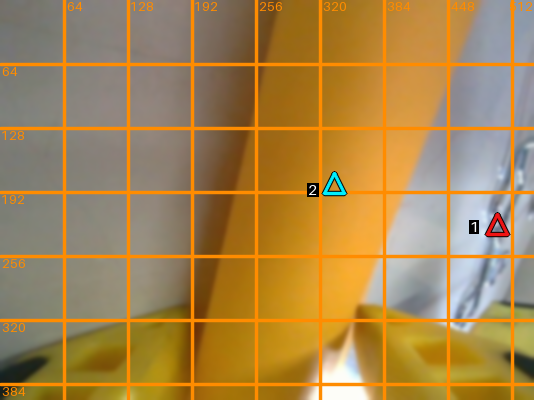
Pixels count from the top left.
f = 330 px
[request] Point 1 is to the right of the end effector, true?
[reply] yes
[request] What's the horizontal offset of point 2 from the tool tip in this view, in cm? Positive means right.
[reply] 1.2
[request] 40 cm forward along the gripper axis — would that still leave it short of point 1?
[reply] no
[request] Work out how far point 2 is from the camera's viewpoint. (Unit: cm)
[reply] 6.6
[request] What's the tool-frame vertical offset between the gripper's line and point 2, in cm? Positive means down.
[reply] -4.6
